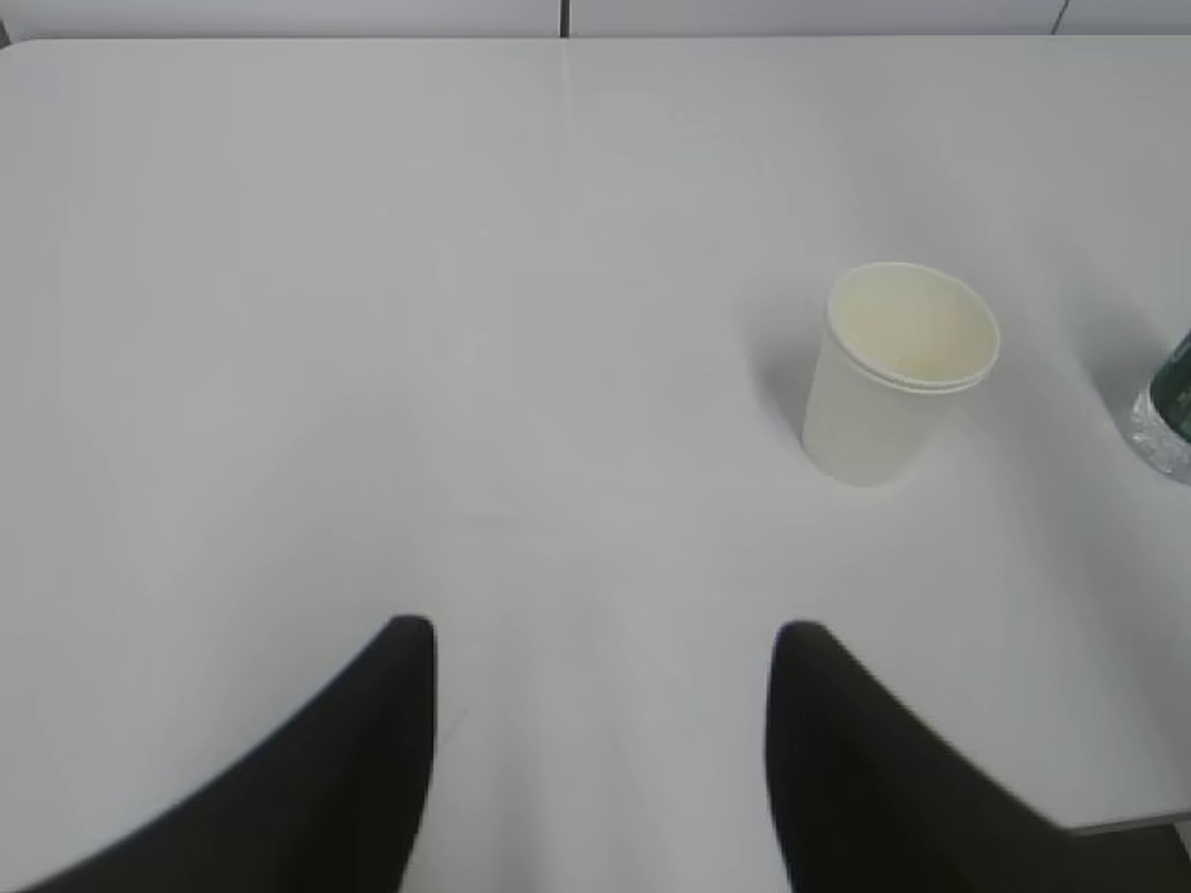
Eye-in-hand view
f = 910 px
Q1. A tray lid slides in from the camera's right side. Which is hidden first: the bottle located at <1160, 419> or the cup?
A1. the bottle

Q2. Sorting the bottle located at <1160, 419> and the cup by pixel x in ascending order, which comes first, the bottle located at <1160, 419> or the cup?
A2. the cup

